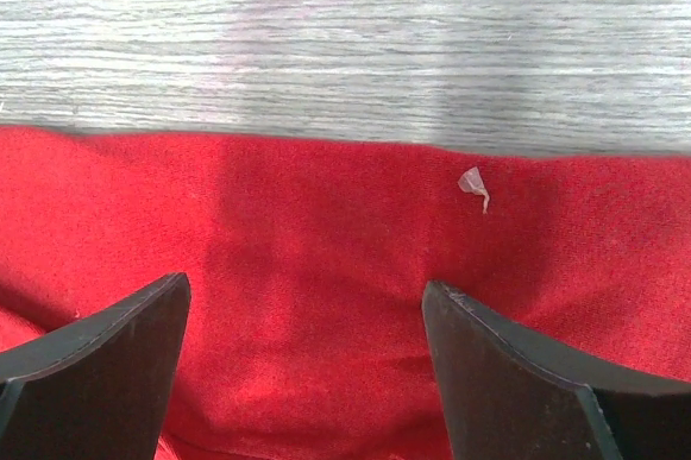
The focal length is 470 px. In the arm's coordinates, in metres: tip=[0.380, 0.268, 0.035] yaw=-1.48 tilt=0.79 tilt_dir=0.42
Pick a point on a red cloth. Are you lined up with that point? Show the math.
Red cloth: at (308, 245)
Spot straight below the gripper: (315, 283)
Offset right in the picture ≈ -0.003 m
Offset up in the picture ≈ 0.013 m
Picture right, in the arm's axes = (cos(yaw), sin(yaw)) = (cos(-1.48), sin(-1.48)) = (0.091, -0.996)
Picture up, in the arm's axes = (-sin(yaw), cos(yaw)) = (0.996, 0.091)
Move = offset right × picture right + offset up × picture up = -0.003 × (0.091, -0.996) + 0.013 × (0.996, 0.091) = (0.013, 0.004) m
Goal = tip + move = (0.380, 0.268) + (0.013, 0.004) = (0.393, 0.272) m
Distance to move = √(0.013² + 0.004²) = 0.014 m
Lined up (within 0.02 m)? 0.014 < 0.02, so yes
